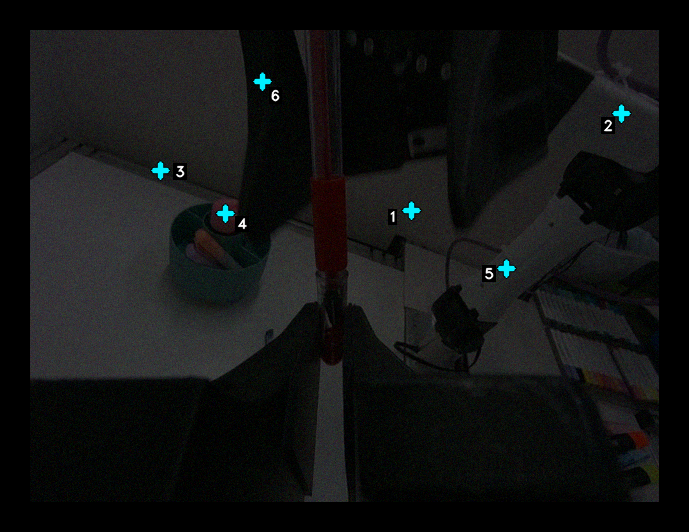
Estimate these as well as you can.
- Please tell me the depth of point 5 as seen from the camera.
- around 0.509m
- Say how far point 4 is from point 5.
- around 0.388m
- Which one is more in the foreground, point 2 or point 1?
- point 2
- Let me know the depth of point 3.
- around 0.846m
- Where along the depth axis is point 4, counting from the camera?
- around 0.534m
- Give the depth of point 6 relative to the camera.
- around 0.158m
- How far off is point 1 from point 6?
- around 0.719m
